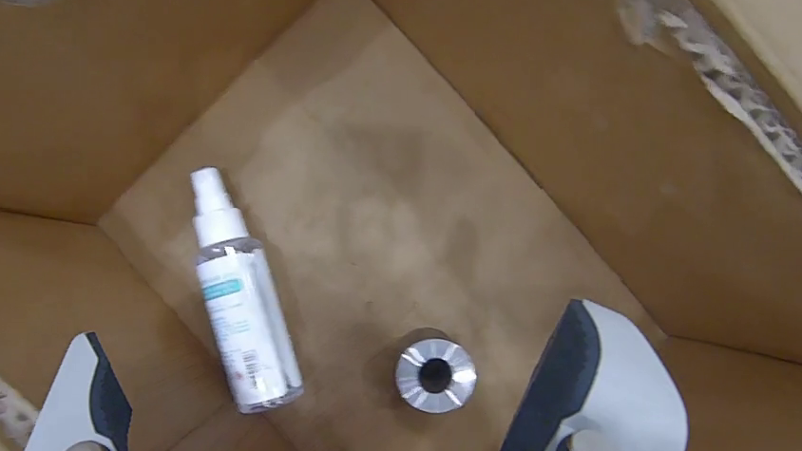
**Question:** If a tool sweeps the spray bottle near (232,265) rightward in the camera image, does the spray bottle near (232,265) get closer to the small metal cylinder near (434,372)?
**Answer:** yes

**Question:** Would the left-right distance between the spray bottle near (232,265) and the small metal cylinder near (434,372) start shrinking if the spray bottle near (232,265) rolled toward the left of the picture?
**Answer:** no

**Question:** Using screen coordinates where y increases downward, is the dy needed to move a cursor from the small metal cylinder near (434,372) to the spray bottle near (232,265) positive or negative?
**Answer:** negative

